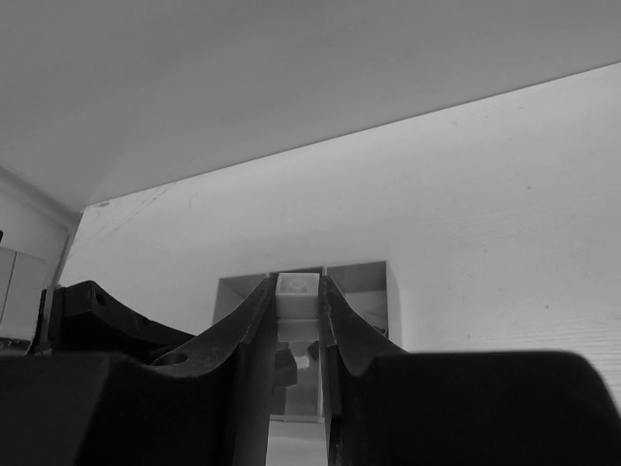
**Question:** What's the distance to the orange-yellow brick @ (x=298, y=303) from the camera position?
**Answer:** Approximately 4 in.

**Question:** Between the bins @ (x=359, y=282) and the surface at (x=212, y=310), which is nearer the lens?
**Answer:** The bins @ (x=359, y=282).

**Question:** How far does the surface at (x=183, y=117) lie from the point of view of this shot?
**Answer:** Approximately 24 in.

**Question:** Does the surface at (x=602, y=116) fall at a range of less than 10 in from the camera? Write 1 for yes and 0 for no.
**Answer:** 0

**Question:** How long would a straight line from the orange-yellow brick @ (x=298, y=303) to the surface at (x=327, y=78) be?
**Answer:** Approximately 19 in.

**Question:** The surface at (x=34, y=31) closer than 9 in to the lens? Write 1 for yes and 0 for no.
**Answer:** 0

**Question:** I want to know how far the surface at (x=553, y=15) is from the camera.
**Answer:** Approximately 18 in.

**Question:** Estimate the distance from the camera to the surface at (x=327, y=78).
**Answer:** Approximately 21 in.

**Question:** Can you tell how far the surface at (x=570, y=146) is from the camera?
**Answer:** Approximately 19 in.

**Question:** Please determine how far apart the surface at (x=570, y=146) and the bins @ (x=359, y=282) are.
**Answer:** Approximately 13 in.

